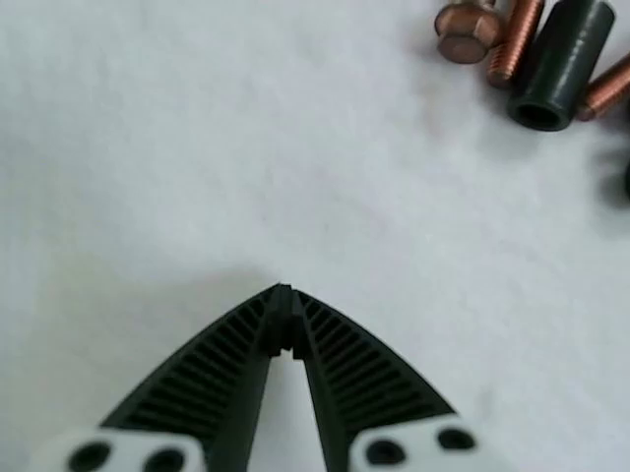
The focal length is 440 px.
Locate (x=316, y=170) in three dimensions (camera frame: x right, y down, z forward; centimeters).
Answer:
(0.0, -2.1, 14.1)

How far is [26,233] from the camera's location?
0.144 metres

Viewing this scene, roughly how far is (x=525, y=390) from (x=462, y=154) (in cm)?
7.3

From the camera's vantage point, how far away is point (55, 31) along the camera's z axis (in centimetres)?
15.1

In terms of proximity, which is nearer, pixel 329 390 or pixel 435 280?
pixel 329 390

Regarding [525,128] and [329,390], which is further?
[525,128]

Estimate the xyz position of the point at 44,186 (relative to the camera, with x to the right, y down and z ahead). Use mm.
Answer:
(-88, -16, 145)

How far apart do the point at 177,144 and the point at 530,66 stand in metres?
0.111

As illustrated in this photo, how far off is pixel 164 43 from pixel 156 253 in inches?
2.75

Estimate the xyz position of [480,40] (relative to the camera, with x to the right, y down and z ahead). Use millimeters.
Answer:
(49, -57, 131)

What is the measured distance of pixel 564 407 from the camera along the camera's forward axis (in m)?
0.130

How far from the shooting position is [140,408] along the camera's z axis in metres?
0.084

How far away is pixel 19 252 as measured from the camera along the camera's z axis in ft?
0.471

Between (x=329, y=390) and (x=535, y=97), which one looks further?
(x=535, y=97)

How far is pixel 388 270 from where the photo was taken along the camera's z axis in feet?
0.448

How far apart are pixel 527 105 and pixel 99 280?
14.4 centimetres

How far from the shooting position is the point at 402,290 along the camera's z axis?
13.6 cm

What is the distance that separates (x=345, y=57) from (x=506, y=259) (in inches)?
3.21

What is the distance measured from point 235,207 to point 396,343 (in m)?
0.065

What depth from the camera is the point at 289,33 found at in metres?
0.147

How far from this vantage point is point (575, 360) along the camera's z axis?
131 millimetres
